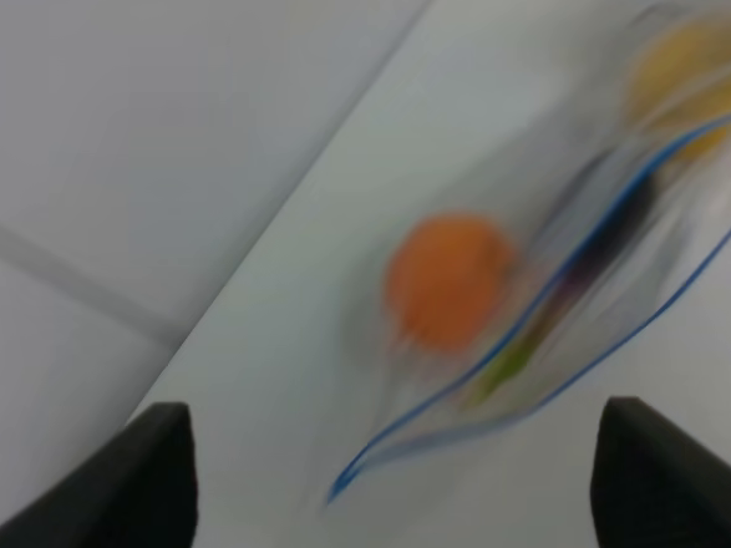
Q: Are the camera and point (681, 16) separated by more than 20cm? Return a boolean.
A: True
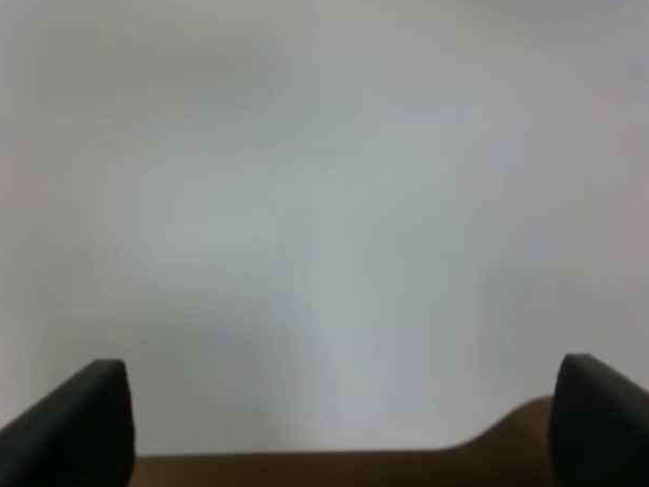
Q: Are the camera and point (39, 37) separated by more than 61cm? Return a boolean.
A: False
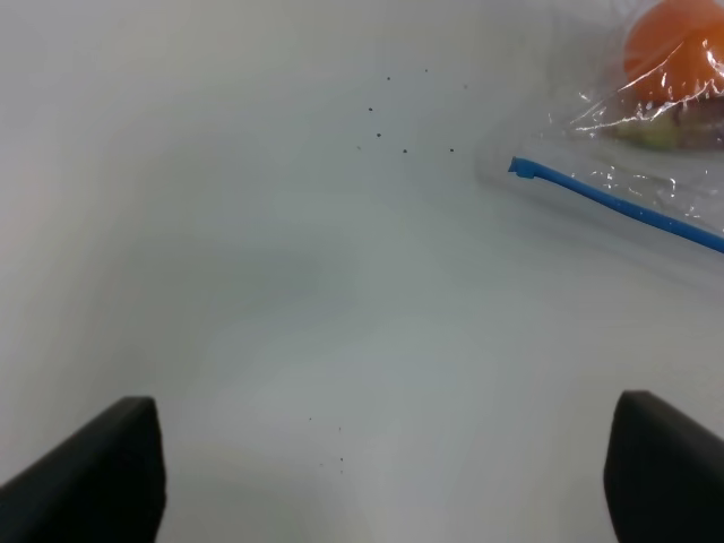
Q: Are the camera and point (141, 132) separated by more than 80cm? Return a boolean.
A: False
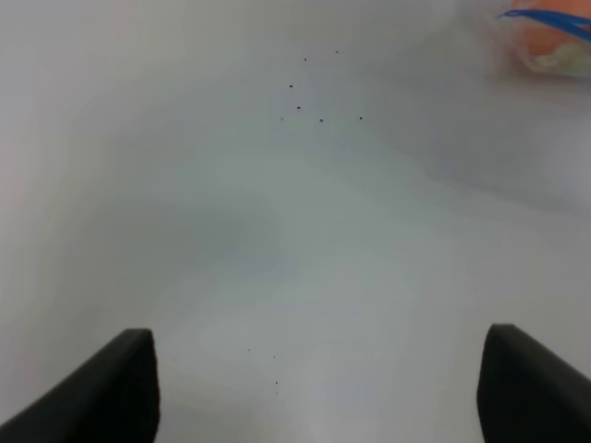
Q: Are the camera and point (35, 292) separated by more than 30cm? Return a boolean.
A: True
